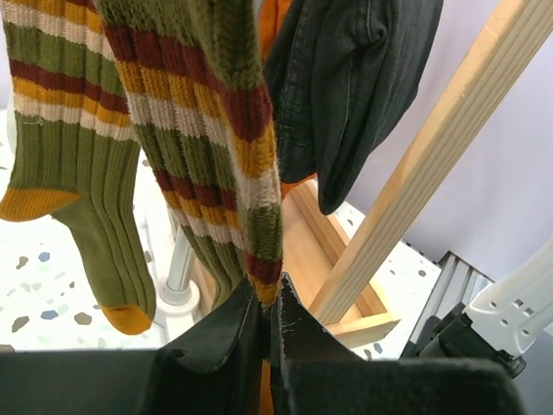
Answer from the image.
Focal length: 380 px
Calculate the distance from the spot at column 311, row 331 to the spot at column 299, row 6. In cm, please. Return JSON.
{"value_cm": 29.2}
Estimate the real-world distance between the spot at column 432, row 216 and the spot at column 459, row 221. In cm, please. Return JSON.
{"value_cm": 4.9}
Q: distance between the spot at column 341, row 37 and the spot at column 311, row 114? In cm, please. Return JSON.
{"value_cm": 7.4}
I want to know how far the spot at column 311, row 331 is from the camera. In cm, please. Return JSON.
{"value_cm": 8.6}
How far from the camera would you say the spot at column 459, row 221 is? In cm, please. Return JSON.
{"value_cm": 69.1}
